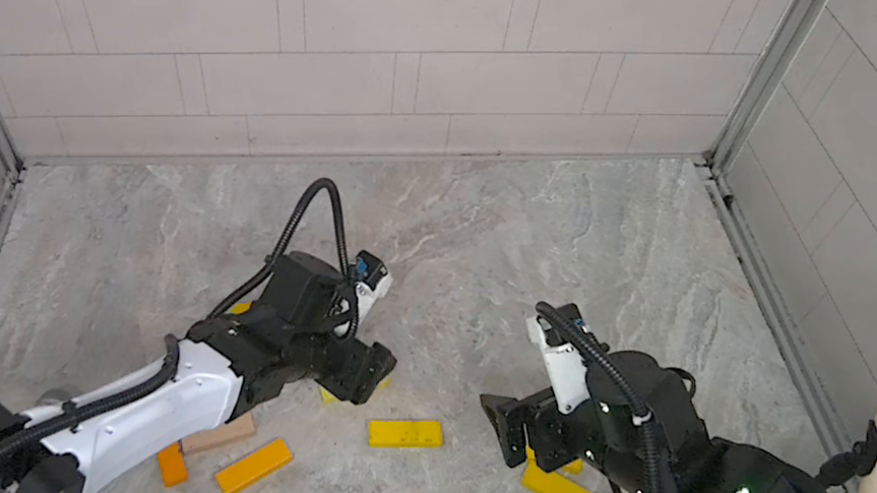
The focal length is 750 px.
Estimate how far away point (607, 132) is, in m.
1.229
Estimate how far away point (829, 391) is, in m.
1.002
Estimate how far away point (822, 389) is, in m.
1.010
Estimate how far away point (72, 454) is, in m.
0.468
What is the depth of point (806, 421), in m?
0.942
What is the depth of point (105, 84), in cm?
114.8
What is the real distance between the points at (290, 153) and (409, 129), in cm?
20.1
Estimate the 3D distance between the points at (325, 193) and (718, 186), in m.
0.817
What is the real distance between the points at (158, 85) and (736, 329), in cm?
90.6
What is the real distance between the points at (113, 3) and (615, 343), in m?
0.835
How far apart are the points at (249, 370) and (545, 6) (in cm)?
71.1
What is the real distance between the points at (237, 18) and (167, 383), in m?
0.646
